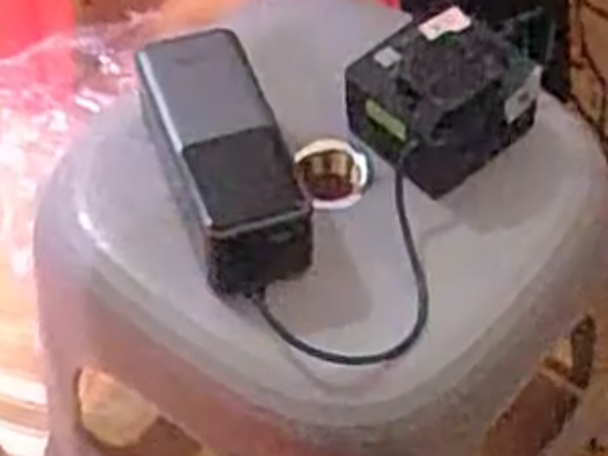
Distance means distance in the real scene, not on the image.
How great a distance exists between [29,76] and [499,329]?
0.592 meters

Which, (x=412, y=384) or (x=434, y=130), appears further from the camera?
(x=434, y=130)

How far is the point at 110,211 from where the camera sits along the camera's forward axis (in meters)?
0.658

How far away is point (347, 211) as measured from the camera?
0.676 metres

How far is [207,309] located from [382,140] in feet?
0.438

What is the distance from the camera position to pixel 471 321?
24.07 inches

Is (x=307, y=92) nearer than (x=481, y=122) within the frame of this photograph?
No

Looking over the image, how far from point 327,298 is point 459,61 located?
0.141 metres

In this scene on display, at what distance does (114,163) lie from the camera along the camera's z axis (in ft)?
2.198

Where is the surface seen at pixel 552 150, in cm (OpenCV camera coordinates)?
(13.2, -4.1, 68.0)

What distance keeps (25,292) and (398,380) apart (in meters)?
0.462

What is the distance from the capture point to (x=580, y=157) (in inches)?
26.66

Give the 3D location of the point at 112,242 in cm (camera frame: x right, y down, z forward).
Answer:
(-9.5, 0.7, 65.1)

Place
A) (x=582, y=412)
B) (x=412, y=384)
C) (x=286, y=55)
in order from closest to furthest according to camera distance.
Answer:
(x=412, y=384), (x=286, y=55), (x=582, y=412)

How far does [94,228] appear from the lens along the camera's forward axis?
25.81 inches

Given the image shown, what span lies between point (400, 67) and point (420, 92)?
0.053 feet

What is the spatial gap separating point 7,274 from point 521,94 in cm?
49.0

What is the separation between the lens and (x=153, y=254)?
2.114ft

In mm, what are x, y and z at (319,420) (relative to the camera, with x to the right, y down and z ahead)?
(7, 91, 603)

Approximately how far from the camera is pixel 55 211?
667 millimetres

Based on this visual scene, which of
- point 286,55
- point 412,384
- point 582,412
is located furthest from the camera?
point 582,412

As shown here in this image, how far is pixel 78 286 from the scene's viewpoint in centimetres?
66.3
